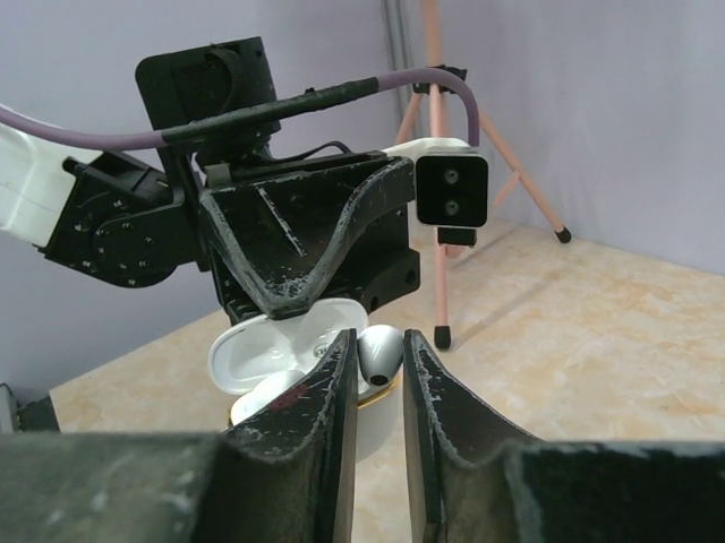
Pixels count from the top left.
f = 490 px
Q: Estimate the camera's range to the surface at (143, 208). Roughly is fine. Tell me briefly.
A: Roughly 280 millimetres from the viewpoint.
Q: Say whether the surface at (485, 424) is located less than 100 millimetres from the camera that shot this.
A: yes
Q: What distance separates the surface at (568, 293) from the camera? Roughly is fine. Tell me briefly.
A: It's 618 millimetres away.
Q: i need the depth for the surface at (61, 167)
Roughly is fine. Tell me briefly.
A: Around 266 millimetres.
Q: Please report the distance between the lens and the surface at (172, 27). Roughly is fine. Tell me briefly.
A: It's roughly 663 millimetres from the lens.
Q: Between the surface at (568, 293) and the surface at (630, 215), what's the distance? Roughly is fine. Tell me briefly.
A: approx 159 millimetres
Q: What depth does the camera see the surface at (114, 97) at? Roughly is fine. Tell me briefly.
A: The surface at (114, 97) sits about 652 millimetres away.
